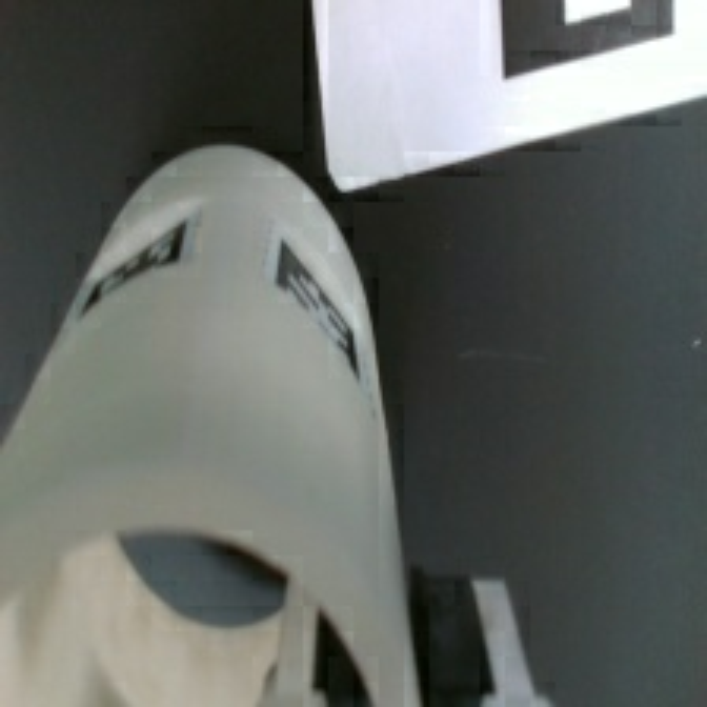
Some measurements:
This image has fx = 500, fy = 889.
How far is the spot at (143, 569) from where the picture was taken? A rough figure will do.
15 cm
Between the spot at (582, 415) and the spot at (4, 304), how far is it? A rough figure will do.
18 cm
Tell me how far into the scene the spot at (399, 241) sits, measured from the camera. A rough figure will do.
15 cm
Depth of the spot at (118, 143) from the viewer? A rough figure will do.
15 cm
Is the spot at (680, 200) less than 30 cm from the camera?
yep
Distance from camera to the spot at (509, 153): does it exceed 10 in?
nope
